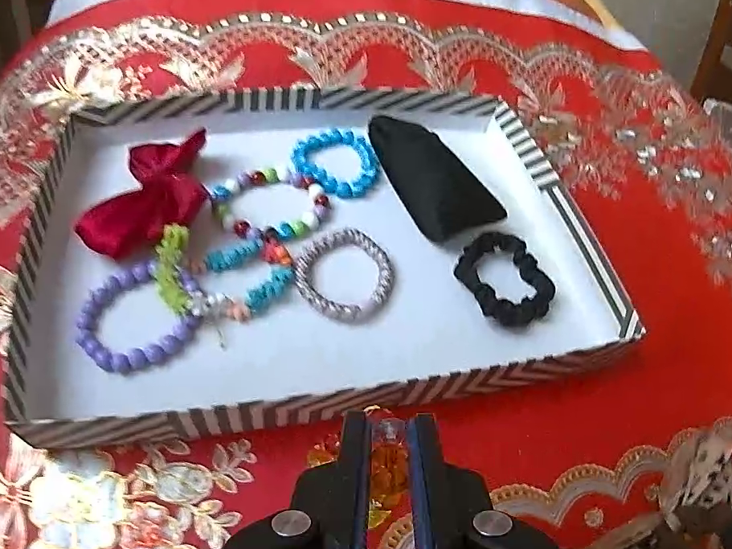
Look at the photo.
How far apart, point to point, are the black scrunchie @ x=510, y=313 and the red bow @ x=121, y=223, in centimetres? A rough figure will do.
22cm

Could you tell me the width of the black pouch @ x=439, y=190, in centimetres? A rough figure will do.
5cm

